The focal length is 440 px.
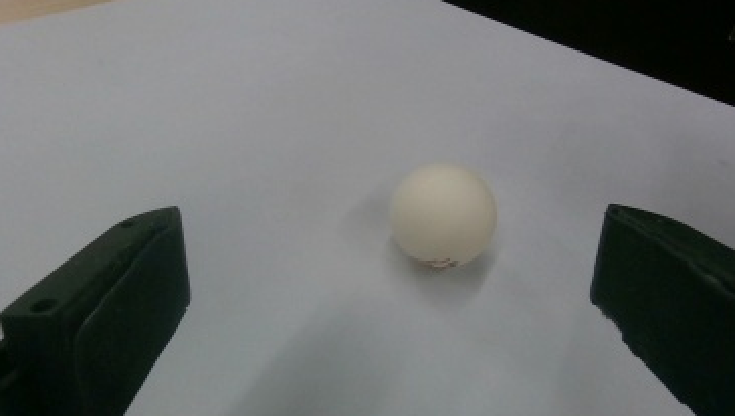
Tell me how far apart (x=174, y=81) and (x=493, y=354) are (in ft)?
0.71

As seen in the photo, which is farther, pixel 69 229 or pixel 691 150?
pixel 691 150

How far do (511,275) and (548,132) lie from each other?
4.68 inches

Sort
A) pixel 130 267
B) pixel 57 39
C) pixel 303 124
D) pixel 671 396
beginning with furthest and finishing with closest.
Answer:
pixel 57 39 > pixel 303 124 > pixel 671 396 > pixel 130 267

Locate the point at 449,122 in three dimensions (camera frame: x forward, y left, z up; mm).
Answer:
(257, -47, 50)

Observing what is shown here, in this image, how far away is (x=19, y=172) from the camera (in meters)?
0.18

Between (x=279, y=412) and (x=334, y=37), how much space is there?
0.851ft

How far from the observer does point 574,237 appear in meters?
0.20

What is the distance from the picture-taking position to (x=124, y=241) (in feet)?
0.22

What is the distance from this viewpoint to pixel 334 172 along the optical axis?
211 mm

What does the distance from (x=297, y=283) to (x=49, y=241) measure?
3.75 inches

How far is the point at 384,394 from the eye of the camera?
0.461ft

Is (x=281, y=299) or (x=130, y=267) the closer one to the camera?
(x=130, y=267)

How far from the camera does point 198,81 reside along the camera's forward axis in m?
0.25

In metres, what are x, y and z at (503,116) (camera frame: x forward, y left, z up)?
(0.270, -0.083, 0.056)

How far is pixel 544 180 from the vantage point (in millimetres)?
231

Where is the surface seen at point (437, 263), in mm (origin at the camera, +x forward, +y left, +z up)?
(162, -25, -20)

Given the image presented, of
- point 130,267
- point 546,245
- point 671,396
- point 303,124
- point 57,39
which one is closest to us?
point 130,267

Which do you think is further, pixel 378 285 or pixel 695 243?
pixel 378 285

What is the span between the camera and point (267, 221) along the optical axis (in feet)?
0.60

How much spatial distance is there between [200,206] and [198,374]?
0.240ft

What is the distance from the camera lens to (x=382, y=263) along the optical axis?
177mm

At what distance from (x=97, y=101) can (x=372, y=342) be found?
189 mm
